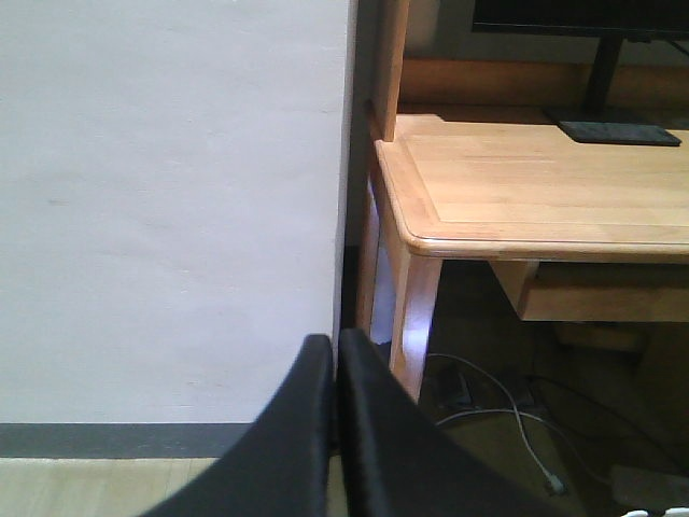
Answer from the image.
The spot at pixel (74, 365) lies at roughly 1011 mm from the camera.
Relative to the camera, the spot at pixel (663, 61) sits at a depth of 1019 mm.
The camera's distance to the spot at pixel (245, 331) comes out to 988 mm.
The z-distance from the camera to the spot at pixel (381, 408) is 85 mm.
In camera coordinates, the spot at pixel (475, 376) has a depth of 1277 mm.
